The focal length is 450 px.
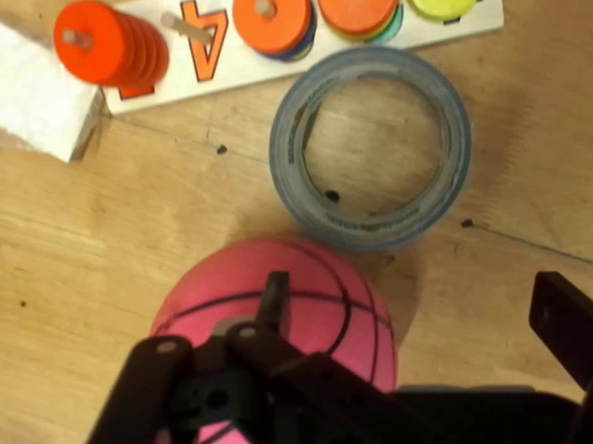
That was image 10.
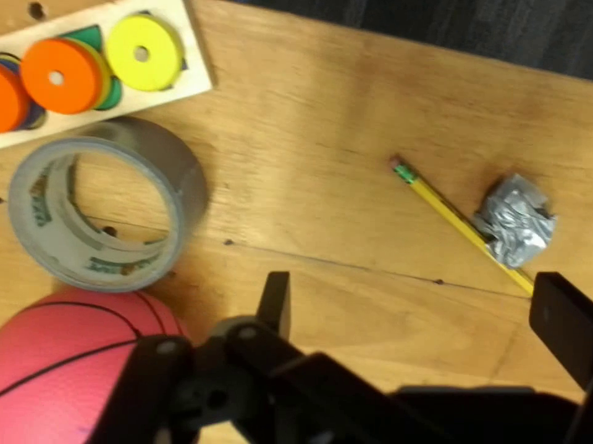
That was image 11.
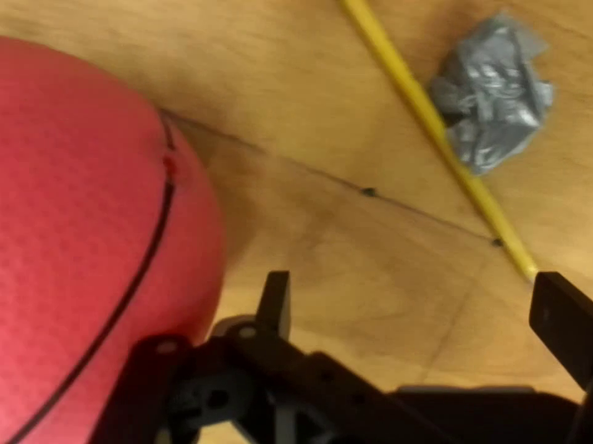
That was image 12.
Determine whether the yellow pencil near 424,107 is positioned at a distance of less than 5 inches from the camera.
no
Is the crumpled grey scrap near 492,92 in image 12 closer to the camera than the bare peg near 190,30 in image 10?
yes
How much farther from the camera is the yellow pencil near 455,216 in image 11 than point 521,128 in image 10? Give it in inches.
1.8
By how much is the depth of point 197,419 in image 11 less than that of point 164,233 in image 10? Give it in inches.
6.8
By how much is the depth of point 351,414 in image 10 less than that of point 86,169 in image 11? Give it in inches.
8.1
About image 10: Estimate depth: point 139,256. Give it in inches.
11.6
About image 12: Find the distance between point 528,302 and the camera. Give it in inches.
8.7
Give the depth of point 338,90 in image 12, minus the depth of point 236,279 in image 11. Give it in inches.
-5.3
